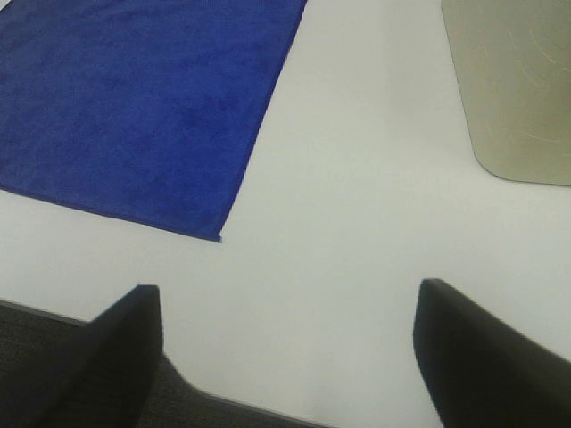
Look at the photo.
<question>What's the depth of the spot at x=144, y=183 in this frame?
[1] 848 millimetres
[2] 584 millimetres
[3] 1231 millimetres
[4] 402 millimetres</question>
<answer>4</answer>
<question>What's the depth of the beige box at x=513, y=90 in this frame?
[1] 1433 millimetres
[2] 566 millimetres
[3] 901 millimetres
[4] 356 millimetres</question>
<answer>4</answer>
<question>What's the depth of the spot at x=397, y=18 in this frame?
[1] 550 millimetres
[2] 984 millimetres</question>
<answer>1</answer>
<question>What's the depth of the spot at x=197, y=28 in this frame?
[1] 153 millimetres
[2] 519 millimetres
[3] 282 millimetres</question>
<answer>2</answer>
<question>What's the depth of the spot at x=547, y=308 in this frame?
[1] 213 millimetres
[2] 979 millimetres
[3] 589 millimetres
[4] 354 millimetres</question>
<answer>4</answer>
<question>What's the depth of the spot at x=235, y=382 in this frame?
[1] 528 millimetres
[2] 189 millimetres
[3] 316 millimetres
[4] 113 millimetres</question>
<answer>3</answer>
